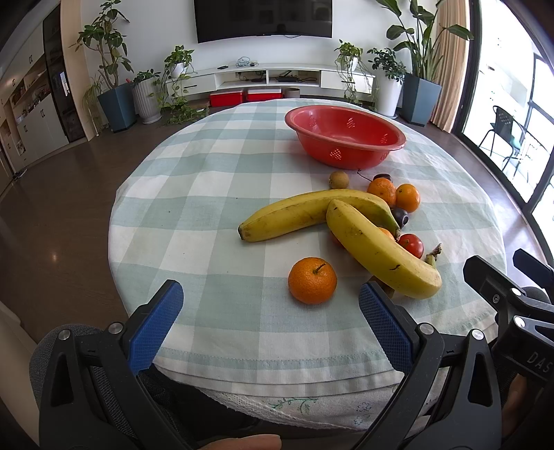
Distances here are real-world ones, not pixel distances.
The estimated distance from the spot at pixel (x=112, y=351) to the spot at pixel (x=289, y=68) is 2.1 metres.
The distance between the lens and the spot at pixel (x=376, y=382) is 0.1 metres.
The distance between the lens and the spot at pixel (x=233, y=282) is 0.2 metres.
